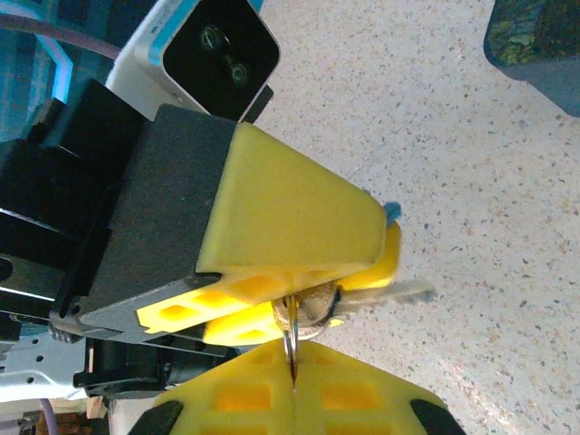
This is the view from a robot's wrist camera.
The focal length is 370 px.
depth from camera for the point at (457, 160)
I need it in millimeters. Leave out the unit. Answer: 229
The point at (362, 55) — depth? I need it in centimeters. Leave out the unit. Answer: 31.7
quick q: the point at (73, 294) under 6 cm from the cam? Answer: no
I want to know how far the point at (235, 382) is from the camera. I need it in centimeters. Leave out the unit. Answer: 7.0
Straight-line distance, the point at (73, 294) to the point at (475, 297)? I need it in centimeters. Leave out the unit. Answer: 20.0
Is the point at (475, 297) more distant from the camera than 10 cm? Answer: yes
